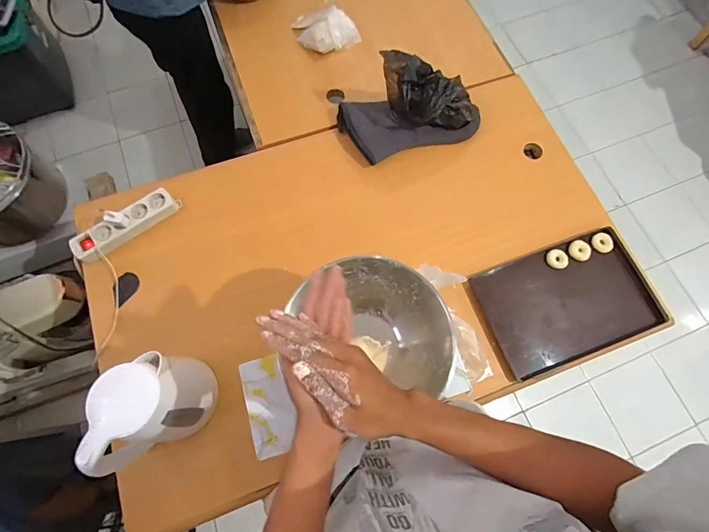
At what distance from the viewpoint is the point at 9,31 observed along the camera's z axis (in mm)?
1439

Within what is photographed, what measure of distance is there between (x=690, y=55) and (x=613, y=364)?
1.490 m

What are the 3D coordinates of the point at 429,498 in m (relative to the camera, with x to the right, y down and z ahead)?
(0.073, 0.225, 0.362)

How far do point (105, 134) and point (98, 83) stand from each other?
1.071 ft

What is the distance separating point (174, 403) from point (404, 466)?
38.9cm

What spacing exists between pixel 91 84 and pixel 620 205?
2.564 metres

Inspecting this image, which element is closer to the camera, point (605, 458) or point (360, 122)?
point (605, 458)

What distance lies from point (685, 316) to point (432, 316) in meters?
1.597

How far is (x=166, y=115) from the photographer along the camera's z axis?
5.827 feet

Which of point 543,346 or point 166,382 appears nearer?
point 166,382

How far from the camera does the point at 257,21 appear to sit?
1058 millimetres

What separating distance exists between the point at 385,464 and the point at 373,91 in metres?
0.886

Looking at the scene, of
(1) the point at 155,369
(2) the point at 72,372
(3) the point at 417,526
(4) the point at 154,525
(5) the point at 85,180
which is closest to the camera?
(3) the point at 417,526

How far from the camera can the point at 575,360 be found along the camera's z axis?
85.2 cm

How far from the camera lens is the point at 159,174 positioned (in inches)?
68.04

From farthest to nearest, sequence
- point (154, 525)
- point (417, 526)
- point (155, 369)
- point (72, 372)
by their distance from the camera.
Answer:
point (72, 372) > point (154, 525) > point (155, 369) > point (417, 526)

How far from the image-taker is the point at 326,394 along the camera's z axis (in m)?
0.357

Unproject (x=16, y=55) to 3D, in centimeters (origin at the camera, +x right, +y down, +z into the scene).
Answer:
(-133.9, -83.6, 148.2)

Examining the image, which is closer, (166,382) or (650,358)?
(166,382)

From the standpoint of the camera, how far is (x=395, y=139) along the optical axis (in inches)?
35.75

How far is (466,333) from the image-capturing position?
0.761 meters

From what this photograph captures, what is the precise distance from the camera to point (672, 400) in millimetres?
1439

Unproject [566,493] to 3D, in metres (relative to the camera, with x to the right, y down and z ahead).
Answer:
(0.207, 0.221, 0.365)
